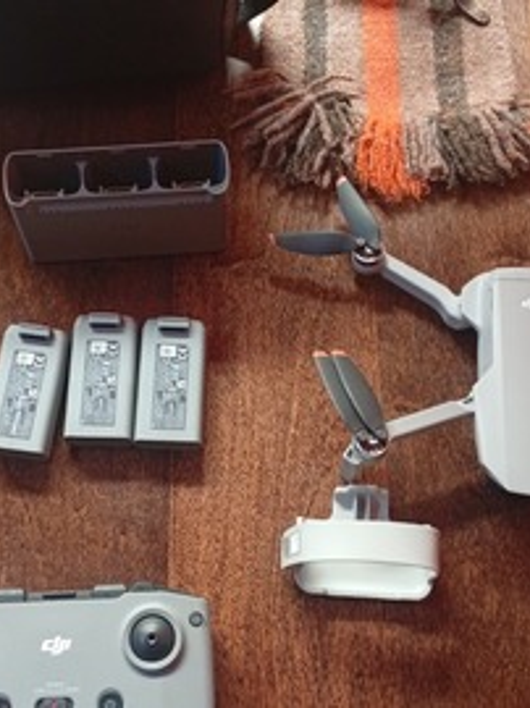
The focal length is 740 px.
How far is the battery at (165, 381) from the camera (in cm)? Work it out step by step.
Opposite edges: (172, 316), (167, 444)
Actual span ≈ 7.9 cm
Span in pixels = √((172 - 167)² + (444 - 316)²) = 128 px
Depth = focal length · actual span / span in pixels = 740 · 7.9 / 128 = 45.7 cm
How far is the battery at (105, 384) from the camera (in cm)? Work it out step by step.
Opposite edges: (108, 312), (96, 440)
Actual span ≈ 7.9 cm
Span in pixels = √((108 - 96)² + (440 - 312)²) = 129 px
Depth = focal length · actual span / span in pixels = 740 · 7.9 / 129 = 45.3 cm
